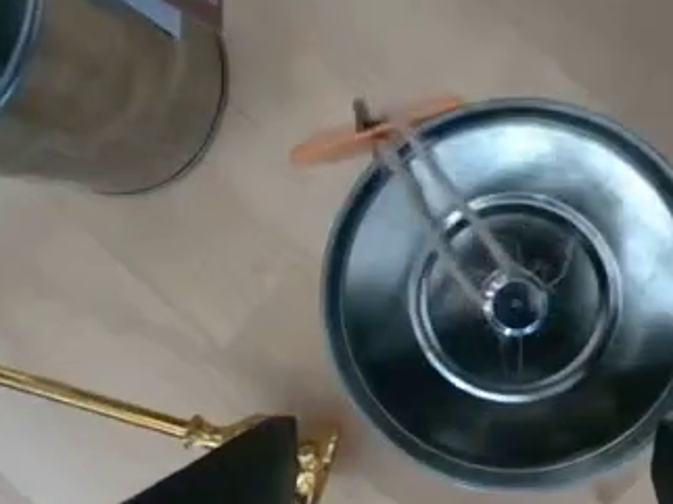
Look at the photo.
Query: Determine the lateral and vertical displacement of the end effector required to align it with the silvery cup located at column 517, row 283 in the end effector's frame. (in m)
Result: Right: 0.01 m; up: 0.02 m.
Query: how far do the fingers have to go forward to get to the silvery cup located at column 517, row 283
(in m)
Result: 0.03 m.
